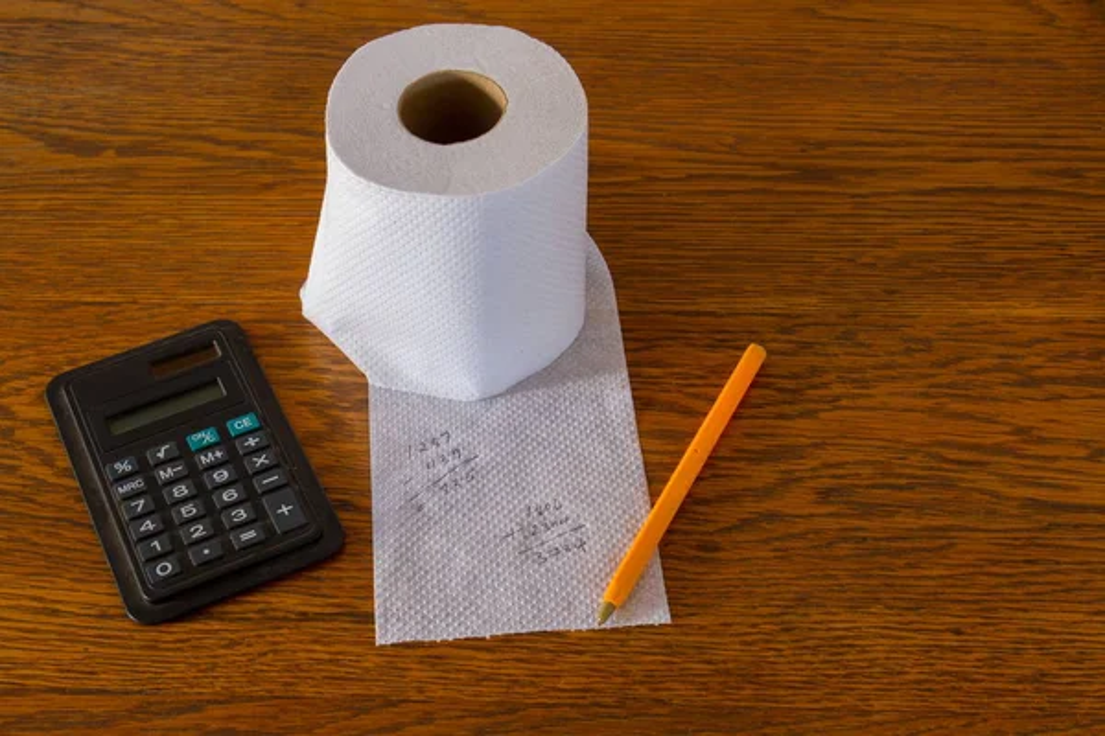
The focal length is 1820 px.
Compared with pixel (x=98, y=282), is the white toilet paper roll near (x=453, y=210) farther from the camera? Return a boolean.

false

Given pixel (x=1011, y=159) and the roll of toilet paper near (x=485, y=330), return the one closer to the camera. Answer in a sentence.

The roll of toilet paper near (x=485, y=330) is nearer.

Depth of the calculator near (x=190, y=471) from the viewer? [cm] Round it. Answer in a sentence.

It's 67 cm away.

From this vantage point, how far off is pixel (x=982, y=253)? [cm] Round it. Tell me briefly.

76 cm from the camera.

